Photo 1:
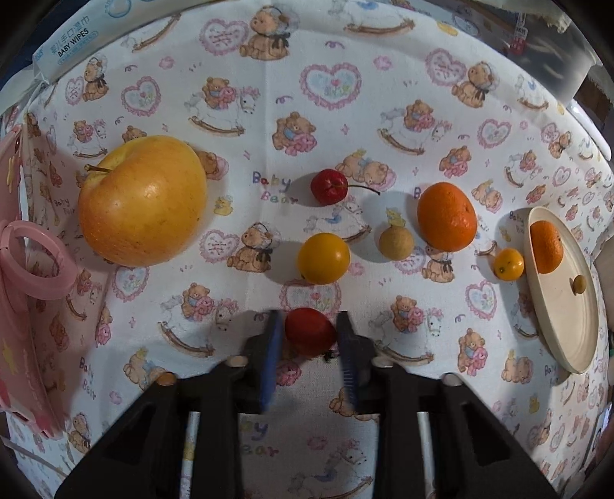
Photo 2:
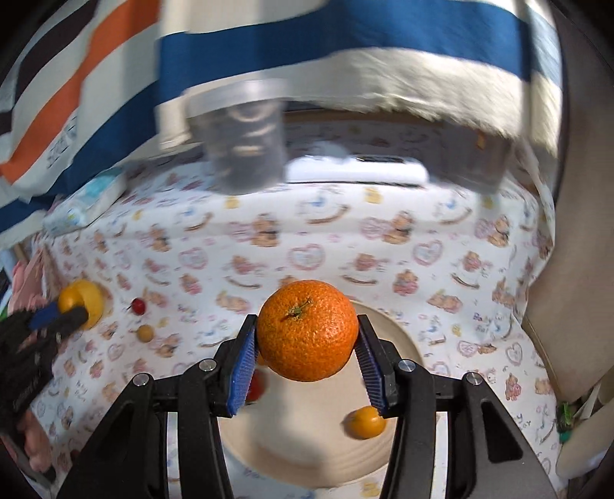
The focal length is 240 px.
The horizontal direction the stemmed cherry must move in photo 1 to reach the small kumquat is right.
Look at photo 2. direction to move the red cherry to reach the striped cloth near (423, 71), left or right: right
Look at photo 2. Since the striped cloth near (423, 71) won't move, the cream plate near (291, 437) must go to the right in the image to meet it.
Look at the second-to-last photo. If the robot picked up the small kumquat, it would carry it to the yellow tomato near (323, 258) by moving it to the left in the frame.
